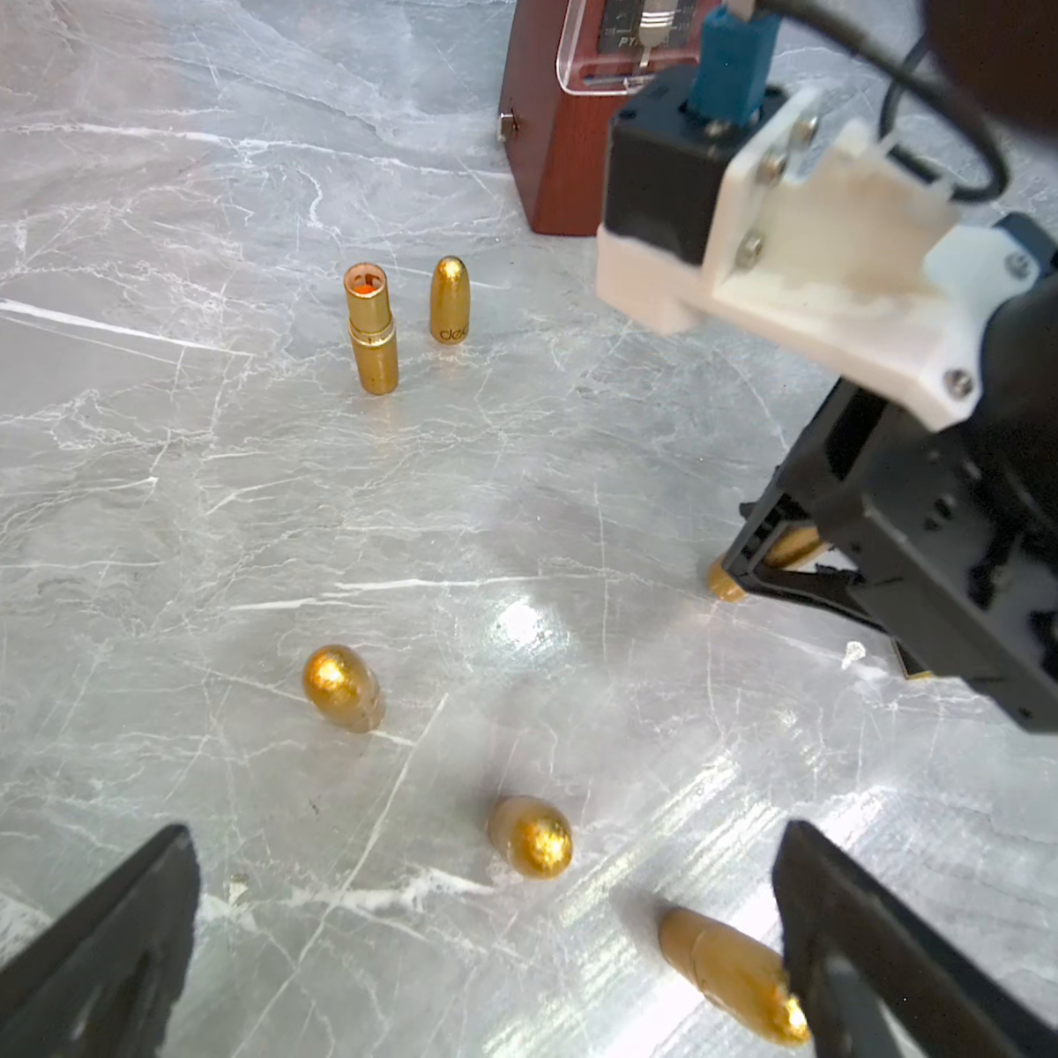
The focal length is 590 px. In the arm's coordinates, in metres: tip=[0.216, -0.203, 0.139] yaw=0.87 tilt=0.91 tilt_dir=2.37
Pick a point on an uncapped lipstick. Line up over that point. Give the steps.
Uncapped lipstick: at (372, 339)
Where the gripper would land: (460, 833)
Gap right in the image ≈ -0.041 m
Gap up in the image ≈ 0.170 m
Image right, in the arm's axes = (cos(yaw), sin(yaw)) = (cos(0.87), sin(0.87)) = (0.645, 0.764)
Image up, in the arm's axes = (-sin(yaw), cos(yaw)) = (-0.764, 0.645)
Move = gap right × image right + gap up × image up = -0.041 × (0.645, 0.764) + 0.170 × (-0.764, 0.645) = (-0.156, 0.078) m
Target = tip + move = (0.216, -0.203) + (-0.156, 0.078) = (0.060, -0.125) m
Length of the move = √((-0.156)² + 0.078²) = 0.174 m
Lined up already (within 0.02 m)? 0.174 ≥ 0.02, so no
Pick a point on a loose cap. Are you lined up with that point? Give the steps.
Loose cap: at (449, 301)
Where the gripper would land: (460, 833)
Gap right in the image ≈ -0.011 m
Gap up in the image ≈ 0.202 m
Image right, in the arm's axes = (cos(yaw), sin(yaw)) = (cos(0.87), sin(0.87)) = (0.645, 0.764)
Image up, in the arm's axes = (-sin(yaw), cos(yaw)) = (-0.764, 0.645)
Move = gap right × image right + gap up × image up = -0.011 × (0.645, 0.764) + 0.202 × (-0.764, 0.645) = (-0.161, 0.122) m
Target = tip + move = (0.216, -0.203) + (-0.161, 0.122) = (0.055, -0.081) m
Length of the move = √((-0.161)² + 0.122²) = 0.202 m
Lined up (within 0.02 m)? 0.202 ≥ 0.02, so no
